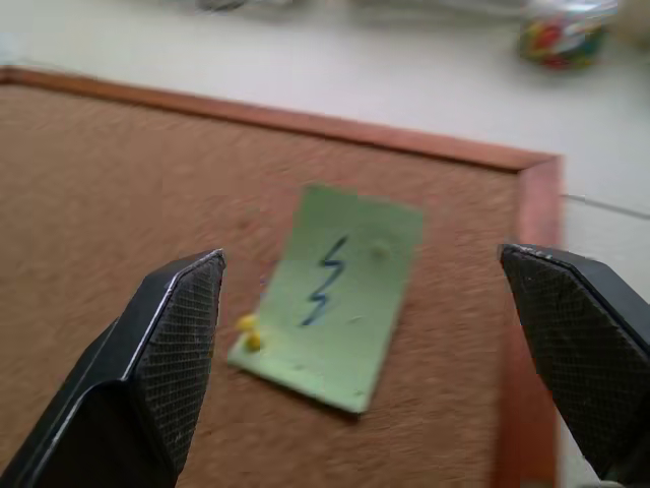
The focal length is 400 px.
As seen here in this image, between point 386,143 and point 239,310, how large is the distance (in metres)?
0.13

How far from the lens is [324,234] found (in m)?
0.16

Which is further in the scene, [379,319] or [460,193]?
[460,193]

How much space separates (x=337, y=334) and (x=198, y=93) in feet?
0.69

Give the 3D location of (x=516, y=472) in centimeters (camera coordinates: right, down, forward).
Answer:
(5.7, 6.7, 11.5)

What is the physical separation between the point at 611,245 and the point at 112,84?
0.32 metres

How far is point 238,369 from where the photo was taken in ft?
0.47

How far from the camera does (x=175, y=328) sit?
71 mm

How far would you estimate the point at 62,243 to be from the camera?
18.5cm

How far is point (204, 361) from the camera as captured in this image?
3.25 inches

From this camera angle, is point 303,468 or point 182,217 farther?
point 182,217

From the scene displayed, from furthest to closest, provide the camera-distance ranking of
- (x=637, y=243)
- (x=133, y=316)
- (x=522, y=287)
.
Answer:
(x=637, y=243) → (x=522, y=287) → (x=133, y=316)

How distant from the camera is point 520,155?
0.697 feet

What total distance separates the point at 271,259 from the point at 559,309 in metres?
0.12

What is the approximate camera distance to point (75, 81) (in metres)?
0.28

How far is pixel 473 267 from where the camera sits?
0.17 meters

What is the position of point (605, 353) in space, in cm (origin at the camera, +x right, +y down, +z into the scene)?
(4.7, 1.8, 6.4)

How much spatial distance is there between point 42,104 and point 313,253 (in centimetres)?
24.4

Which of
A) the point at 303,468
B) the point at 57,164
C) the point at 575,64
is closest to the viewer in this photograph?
the point at 303,468

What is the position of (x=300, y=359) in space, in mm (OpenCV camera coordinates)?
(-7, 41, 142)

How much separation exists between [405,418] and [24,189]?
8.77 inches

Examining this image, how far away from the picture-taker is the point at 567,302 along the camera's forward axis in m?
0.07

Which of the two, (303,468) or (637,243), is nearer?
(303,468)
